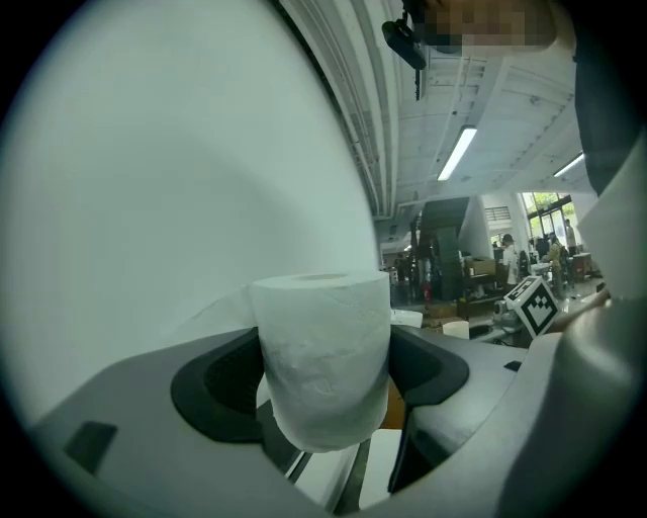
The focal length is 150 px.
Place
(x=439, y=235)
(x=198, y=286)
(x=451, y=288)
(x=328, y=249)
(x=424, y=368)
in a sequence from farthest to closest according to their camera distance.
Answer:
(x=439, y=235), (x=451, y=288), (x=328, y=249), (x=198, y=286), (x=424, y=368)

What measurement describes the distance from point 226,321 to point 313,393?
0.402ft

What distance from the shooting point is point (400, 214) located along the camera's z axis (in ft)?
13.18

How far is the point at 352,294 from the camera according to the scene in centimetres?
7.7

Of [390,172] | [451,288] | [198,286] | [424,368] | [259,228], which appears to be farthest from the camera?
[451,288]

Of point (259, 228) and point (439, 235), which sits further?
point (439, 235)

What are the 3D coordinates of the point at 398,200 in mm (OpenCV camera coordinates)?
(1865, -1440, 3412)

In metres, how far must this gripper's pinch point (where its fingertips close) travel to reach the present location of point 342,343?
0.03

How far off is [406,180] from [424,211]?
1.40 metres

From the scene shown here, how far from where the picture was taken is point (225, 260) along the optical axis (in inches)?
6.13

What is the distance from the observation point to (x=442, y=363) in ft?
0.18

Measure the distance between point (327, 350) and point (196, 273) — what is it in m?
0.14

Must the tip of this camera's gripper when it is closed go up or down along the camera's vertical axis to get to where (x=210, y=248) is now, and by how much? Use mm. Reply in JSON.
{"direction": "up", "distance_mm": 65}

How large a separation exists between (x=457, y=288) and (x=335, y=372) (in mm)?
3945

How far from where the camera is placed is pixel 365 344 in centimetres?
8.2

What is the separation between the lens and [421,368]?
66mm

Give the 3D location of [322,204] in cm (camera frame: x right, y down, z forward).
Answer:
(-0.1, -17.0, 46.2)

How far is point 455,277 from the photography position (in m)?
2.76

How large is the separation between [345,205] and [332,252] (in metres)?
0.40

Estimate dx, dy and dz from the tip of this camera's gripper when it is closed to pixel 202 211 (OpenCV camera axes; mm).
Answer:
(-133, -102, 21)

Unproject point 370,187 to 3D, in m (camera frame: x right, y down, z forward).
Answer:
(0.819, -1.239, 2.442)

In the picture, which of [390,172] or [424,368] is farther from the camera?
[390,172]

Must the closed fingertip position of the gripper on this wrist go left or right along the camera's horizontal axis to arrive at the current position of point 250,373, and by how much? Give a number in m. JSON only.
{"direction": "left", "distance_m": 0.056}

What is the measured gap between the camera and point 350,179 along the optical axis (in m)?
1.11

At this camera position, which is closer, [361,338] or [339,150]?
[361,338]

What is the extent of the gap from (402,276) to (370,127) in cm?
377.3

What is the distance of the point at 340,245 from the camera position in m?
0.59
